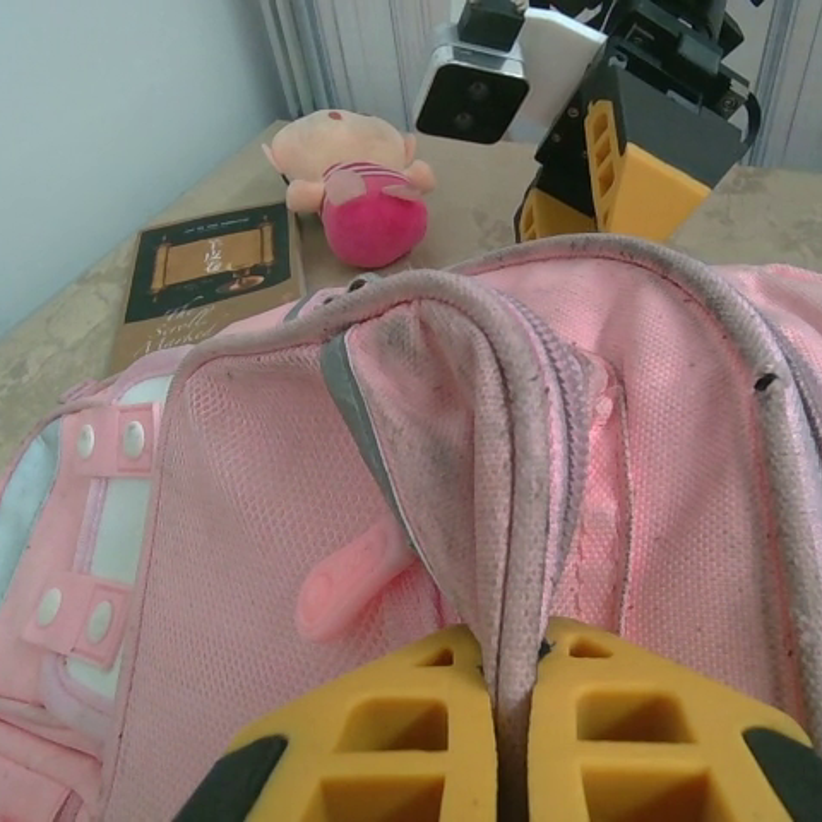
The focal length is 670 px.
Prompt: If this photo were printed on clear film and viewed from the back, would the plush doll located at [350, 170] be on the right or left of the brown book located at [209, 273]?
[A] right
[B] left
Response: [B] left

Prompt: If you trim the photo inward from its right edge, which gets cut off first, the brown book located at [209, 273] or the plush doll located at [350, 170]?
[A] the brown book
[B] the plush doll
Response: [B] the plush doll

